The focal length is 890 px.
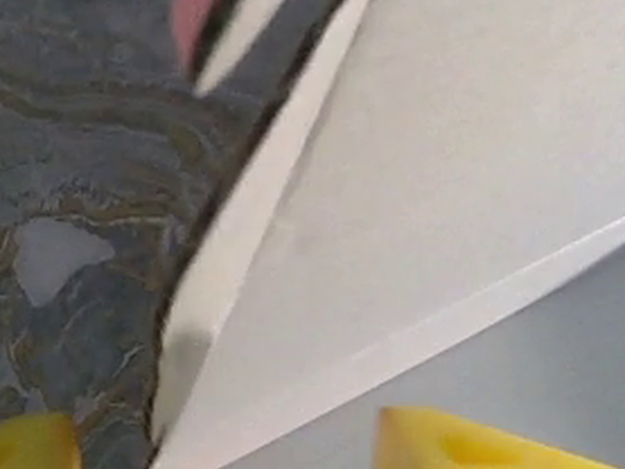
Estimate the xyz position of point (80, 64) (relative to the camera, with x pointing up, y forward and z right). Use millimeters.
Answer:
(41, 206, -56)

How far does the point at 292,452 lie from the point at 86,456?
0.044 meters

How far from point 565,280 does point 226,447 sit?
99 mm

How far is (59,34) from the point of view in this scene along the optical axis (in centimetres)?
20.6

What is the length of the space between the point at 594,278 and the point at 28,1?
0.161 meters

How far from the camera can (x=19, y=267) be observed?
187 millimetres

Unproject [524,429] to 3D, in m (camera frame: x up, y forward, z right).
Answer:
(-0.045, 0.220, 0.049)

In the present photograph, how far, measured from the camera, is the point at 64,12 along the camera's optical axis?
20.9 cm

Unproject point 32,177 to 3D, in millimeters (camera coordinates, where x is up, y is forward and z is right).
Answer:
(13, 194, -63)

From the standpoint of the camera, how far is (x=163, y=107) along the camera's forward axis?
0.211 metres

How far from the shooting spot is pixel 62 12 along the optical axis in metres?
0.208

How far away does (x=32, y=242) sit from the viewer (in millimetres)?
190

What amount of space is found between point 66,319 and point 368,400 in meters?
0.070

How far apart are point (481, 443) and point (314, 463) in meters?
0.118

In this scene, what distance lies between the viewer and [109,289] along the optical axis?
7.61 inches

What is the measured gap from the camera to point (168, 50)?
8.53 inches

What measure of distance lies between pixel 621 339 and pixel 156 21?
0.143 meters

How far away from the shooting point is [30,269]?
0.617 feet
